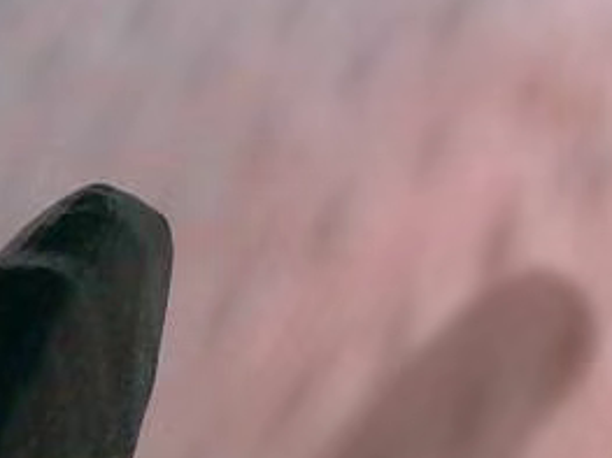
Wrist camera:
1. Depth comparison between the spot at (112, 303) and the spot at (257, 266): which is farther?
The spot at (257, 266).
2. Please report the distance between the lens and the spot at (603, 45). Give it in centimetres. No need to be exact.
14 cm.
3. I'd like the distance from the camera to the spot at (541, 59). Give it in centimetres. No need to be exact.
14 cm.
4. Judge whether the spot at (489, 24) lies more than 10 cm away from the camera.
Yep.
5. Distance of the spot at (278, 82) from the lens, in centimetres? No need to be exact.
15 cm.
6. How far is the spot at (568, 47) from where the picture was taken, in centimetres? No need to be exact.
14 cm.
